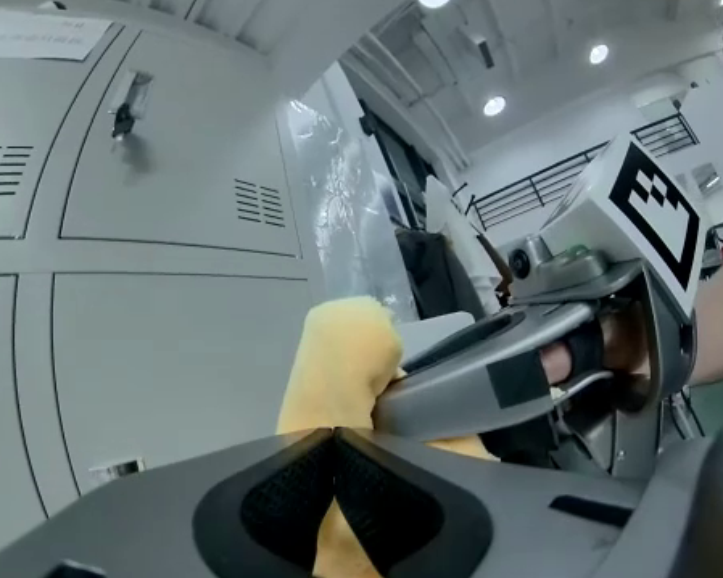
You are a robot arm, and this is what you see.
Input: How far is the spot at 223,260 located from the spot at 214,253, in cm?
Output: Around 1.1 centimeters.
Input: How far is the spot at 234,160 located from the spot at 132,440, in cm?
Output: Around 32.5 centimeters.
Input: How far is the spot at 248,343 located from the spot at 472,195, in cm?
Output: Around 680.2 centimeters.
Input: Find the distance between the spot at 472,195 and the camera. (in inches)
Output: Approximately 230.5 inches.
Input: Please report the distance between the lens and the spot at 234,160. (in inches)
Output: The spot at 234,160 sits about 10.8 inches away.
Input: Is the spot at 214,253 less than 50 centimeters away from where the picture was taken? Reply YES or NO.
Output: YES
